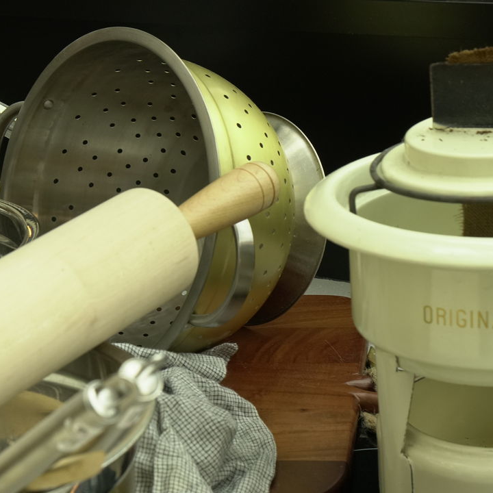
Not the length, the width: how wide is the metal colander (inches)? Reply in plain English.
About 9.4 inches, judging by the image.
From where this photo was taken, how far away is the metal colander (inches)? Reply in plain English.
It's roughly 43.0 inches from the lens.
